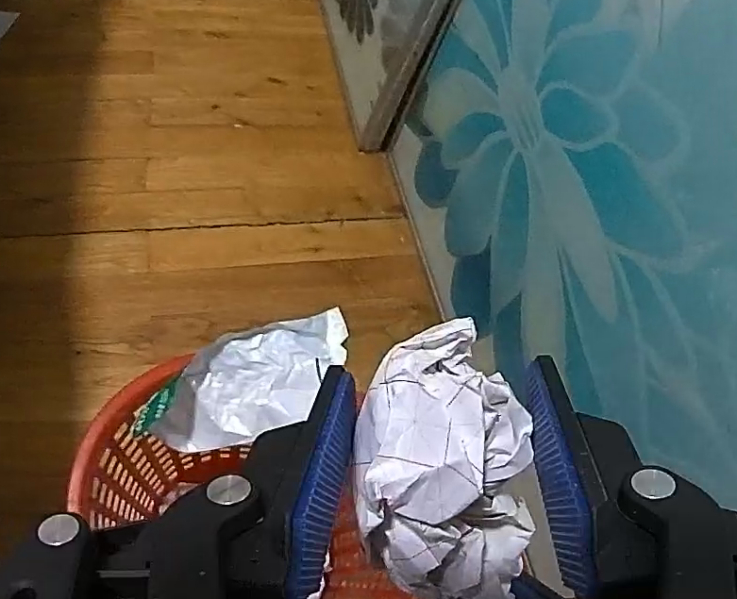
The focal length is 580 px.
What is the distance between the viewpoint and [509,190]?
2.019ft

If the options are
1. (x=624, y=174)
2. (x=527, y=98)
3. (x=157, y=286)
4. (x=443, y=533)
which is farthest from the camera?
(x=157, y=286)

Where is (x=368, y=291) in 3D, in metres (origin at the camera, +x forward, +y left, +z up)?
(0.793, 0.000, 0.010)

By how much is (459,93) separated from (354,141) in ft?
0.889

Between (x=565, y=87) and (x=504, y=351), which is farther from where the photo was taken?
(x=504, y=351)

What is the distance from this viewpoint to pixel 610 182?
468mm

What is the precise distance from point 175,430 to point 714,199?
43.3cm

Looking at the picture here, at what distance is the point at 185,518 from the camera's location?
0.074 meters

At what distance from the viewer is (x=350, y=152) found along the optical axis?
91.1 cm

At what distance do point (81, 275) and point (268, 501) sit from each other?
0.700m

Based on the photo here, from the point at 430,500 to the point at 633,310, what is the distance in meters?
0.417

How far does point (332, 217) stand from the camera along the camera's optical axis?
0.839 m

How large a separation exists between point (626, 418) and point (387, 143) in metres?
0.593

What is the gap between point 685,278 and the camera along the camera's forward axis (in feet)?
1.315

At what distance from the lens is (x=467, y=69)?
66.7 cm

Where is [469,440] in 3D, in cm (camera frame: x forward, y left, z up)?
(10.7, -1.9, -2.7)

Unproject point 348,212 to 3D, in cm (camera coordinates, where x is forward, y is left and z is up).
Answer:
(85.1, 3.0, 12.7)

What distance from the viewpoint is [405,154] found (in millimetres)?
855

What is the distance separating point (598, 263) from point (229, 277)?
46.3 centimetres

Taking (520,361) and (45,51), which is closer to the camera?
(520,361)

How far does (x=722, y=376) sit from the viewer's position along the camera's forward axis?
1.228 ft

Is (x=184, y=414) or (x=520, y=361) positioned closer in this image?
(x=184, y=414)

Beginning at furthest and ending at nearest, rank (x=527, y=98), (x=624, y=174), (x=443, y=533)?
(x=527, y=98) → (x=624, y=174) → (x=443, y=533)
